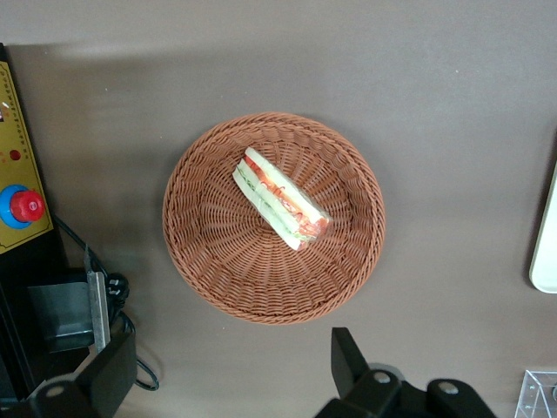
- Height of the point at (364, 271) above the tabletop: 59 millimetres
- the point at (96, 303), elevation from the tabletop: 77 millimetres
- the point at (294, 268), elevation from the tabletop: 16 millimetres
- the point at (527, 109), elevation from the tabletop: 0 millimetres
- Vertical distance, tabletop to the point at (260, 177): 70 millimetres
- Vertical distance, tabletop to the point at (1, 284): 123 millimetres
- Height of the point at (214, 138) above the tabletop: 58 millimetres
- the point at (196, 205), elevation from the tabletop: 16 millimetres
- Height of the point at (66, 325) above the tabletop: 67 millimetres
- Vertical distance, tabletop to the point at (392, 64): 0 millimetres
